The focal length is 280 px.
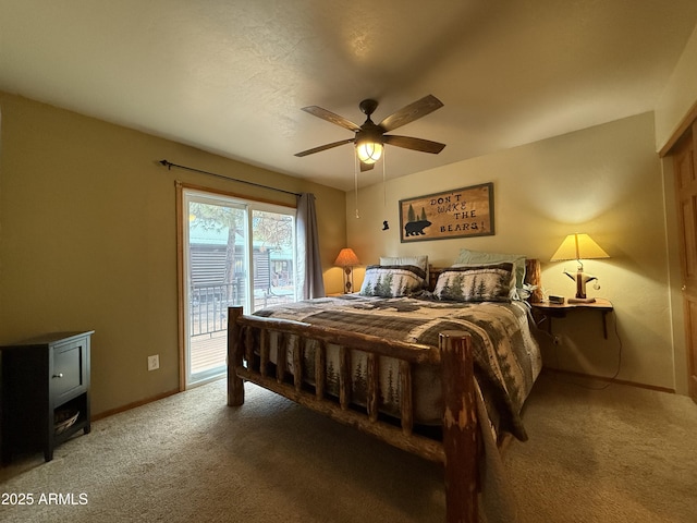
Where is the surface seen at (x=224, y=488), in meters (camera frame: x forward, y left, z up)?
(1.40, 0.62, -1.13)

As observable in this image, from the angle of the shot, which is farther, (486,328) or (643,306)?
(643,306)

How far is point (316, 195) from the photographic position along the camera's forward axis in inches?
156

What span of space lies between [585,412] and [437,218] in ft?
7.36

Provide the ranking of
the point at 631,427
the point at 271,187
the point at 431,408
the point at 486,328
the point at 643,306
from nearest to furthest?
the point at 431,408 → the point at 486,328 → the point at 631,427 → the point at 643,306 → the point at 271,187

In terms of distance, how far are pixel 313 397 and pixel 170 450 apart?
96 cm

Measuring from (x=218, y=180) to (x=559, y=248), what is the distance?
11.0ft

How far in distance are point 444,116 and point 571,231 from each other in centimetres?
163

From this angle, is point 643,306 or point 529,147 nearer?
point 643,306

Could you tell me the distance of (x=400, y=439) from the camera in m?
1.25

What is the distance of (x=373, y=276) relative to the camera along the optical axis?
3113 millimetres

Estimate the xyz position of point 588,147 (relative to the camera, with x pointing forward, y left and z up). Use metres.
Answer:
(2.54, -2.18, 1.03)

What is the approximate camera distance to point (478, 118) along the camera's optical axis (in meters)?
2.32

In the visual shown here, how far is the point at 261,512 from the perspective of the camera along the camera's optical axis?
1.25 metres

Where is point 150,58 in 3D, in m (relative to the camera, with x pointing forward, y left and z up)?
(1.58, 1.12, 1.15)

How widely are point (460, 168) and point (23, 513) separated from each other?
4.11 m

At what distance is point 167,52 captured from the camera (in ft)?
5.06

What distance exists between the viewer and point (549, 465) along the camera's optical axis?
1497mm

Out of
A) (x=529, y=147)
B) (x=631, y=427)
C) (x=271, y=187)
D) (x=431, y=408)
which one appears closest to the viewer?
(x=431, y=408)

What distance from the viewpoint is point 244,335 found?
2.20 meters

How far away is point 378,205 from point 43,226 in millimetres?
3338

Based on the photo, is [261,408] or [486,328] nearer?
[486,328]

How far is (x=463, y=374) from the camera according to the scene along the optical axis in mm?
1073
